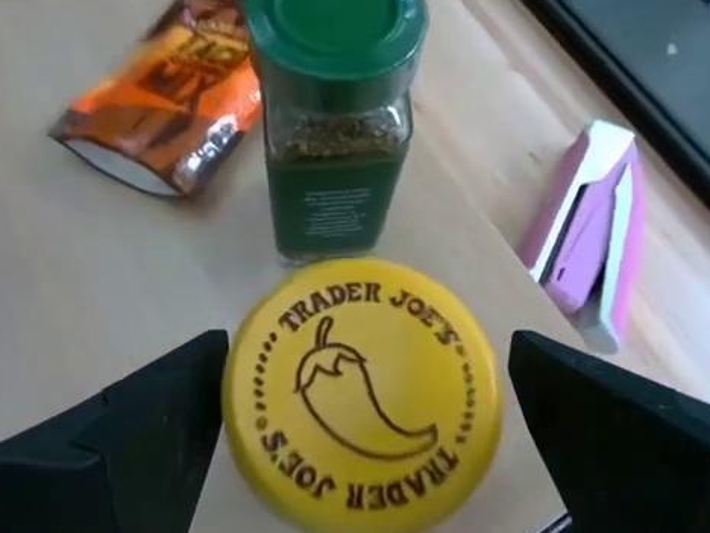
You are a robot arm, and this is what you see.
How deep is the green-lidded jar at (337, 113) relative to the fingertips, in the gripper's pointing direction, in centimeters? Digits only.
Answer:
3.1
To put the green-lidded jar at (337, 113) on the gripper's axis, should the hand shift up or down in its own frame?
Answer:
up
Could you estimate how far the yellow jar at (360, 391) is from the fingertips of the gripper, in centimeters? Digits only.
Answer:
2.9
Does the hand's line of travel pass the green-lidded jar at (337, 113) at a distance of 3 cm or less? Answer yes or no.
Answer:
no
